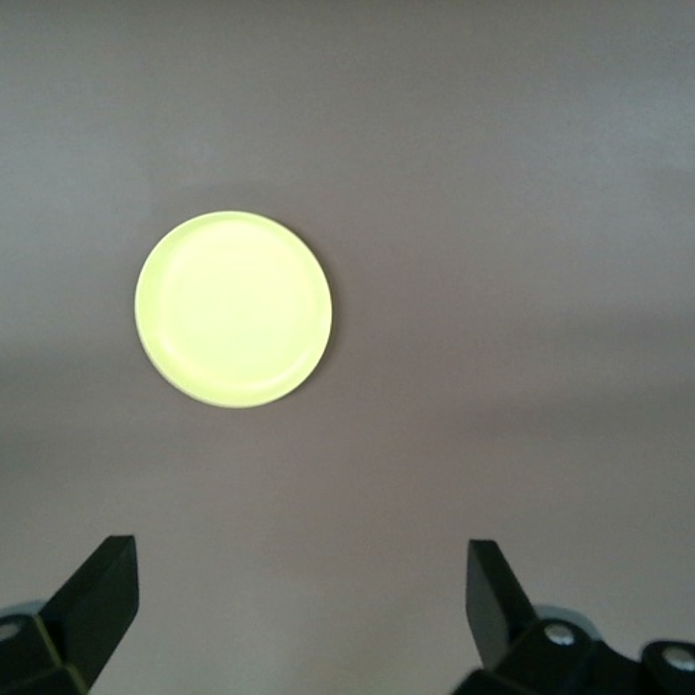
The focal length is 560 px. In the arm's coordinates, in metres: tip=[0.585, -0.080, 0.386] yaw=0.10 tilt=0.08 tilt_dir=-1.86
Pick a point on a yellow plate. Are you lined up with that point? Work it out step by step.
Yellow plate: at (233, 300)
Spot straight below the gripper: (342, 334)
Error right in the picture: about -0.104 m
Error up in the picture: about 0.035 m
Picture right, in the arm's axes = (cos(yaw), sin(yaw)) = (cos(0.10), sin(0.10)) = (0.995, 0.100)
Picture up, in the arm's axes = (-sin(yaw), cos(yaw)) = (-0.100, 0.995)
Move = error right * picture right + error up * picture up = -0.104 * (0.995, 0.100) + 0.035 * (-0.100, 0.995) = (-0.107, 0.024) m
Goal = tip + move = (0.585, -0.080) + (-0.107, 0.024) = (0.478, -0.056) m
Length of the move = sqrt((-0.107)^2 + 0.024^2) = 0.110 m
Lined up (within 0.02 m)? 0.110 >= 0.02, so no
